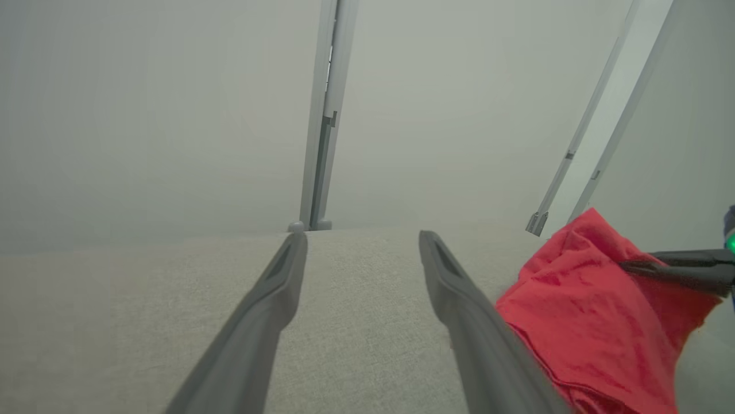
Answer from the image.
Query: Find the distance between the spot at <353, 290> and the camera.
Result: Roughly 0.286 m
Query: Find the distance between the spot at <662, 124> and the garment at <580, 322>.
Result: Roughly 0.990 m
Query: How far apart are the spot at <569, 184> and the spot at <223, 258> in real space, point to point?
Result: Roughly 1.152 m
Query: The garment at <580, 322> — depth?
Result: Roughly 0.239 m
